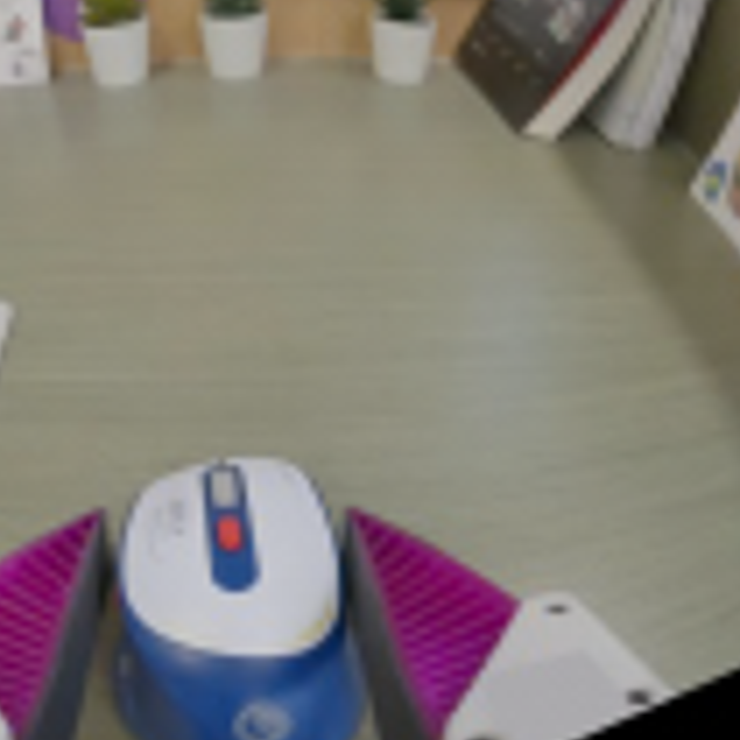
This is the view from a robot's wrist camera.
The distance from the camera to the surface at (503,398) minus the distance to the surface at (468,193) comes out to -11cm.
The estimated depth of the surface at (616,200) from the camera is 40cm.
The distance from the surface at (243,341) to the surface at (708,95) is 45cm.
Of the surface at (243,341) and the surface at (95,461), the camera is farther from the surface at (243,341).
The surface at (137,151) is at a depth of 38cm.
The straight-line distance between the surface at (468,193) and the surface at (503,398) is 17cm.
